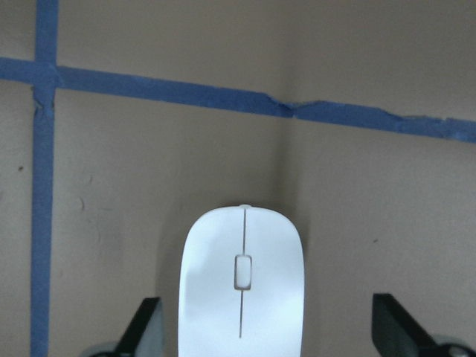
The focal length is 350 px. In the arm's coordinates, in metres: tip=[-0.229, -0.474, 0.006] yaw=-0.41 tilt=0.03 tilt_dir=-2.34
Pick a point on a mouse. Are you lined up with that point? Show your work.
Mouse: pixel (242, 285)
Going straight down, the gripper lands at: (264, 301)
Offset right in the picture ≈ -0.010 m
Offset up in the picture ≈ 0.008 m
Picture right, in the arm's axes = (cos(yaw), sin(yaw)) = (cos(-0.41), sin(-0.41)) = (0.917, -0.399)
Picture up, in the arm's axes = (-sin(yaw), cos(yaw)) = (0.399, 0.917)
Move = offset right * picture right + offset up * picture up = -0.010 * (0.917, -0.399) + 0.008 * (0.399, 0.917) = (-0.006, 0.011) m
New position = tip + move = (-0.229, -0.474) + (-0.006, 0.011) = (-0.235, -0.463) m
Distance to move = sqrt((-0.006)^2 + 0.011^2) = 0.013 m
Lined up (within 0.02 m)? 0.013 < 0.02, so yes
